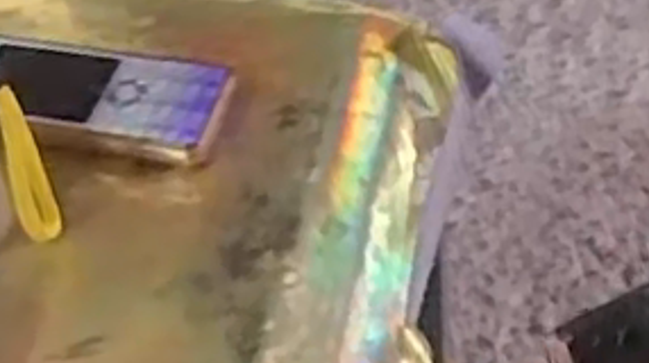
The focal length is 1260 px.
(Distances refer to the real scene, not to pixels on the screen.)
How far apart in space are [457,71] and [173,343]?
0.20m

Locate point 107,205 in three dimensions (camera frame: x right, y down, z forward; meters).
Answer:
(-0.092, 0.010, 0.538)

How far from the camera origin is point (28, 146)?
19.11 inches

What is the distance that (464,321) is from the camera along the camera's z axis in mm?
1161

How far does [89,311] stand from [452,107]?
205 millimetres

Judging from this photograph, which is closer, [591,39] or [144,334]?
[144,334]

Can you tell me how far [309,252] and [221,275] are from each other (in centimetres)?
3.7

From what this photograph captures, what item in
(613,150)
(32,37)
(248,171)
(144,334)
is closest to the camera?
(144,334)

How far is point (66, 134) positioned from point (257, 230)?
0.318 ft

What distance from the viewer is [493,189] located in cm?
126.1

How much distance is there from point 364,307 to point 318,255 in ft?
0.09

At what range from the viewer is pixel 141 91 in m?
0.55

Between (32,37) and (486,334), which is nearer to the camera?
(32,37)

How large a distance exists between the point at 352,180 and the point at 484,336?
0.64 metres

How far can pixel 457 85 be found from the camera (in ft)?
1.96

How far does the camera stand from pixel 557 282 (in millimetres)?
1181

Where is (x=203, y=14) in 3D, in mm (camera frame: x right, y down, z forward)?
(-59, -81, 611)

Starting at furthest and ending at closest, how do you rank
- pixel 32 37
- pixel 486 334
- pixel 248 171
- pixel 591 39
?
pixel 591 39 → pixel 486 334 → pixel 32 37 → pixel 248 171

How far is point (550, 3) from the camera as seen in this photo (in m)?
1.47

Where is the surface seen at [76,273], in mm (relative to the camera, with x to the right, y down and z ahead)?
(-100, 37, 508)

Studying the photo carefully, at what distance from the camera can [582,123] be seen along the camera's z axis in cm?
132.0

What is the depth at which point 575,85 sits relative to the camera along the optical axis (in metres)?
1.36
